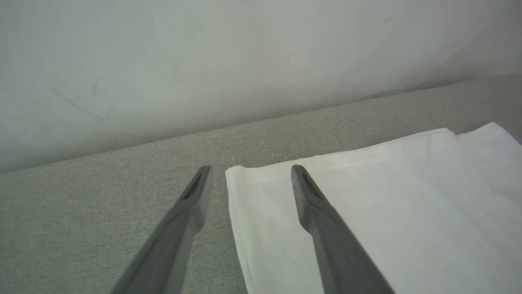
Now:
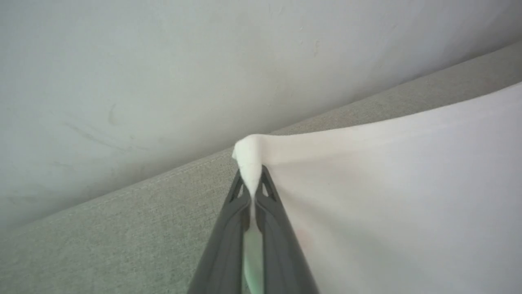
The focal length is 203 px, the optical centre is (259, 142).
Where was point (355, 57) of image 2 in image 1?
[321, 72]
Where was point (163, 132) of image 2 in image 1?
[141, 108]
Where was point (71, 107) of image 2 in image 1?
[57, 73]
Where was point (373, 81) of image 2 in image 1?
[335, 93]
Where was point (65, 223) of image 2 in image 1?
[44, 178]
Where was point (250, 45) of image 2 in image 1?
[230, 48]
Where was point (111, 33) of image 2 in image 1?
[106, 18]
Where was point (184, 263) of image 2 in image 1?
[147, 219]
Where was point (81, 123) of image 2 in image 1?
[64, 88]
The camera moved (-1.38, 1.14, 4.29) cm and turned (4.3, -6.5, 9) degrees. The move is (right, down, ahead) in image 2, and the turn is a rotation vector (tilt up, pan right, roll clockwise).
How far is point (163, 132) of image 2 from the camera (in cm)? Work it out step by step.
In image 1: (141, 108)
Lens distortion: small
Without the rotation = (141, 108) rotated by (-4.3, 6.5, -9) degrees = (168, 141)
Shift in y = 141 - 132 = 9 px, too small to triangulate
Depth ~ 28.3 cm
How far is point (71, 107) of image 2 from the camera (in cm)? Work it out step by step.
In image 1: (57, 73)
Lens distortion: too large to triangulate
Depth ~ 21.3 cm
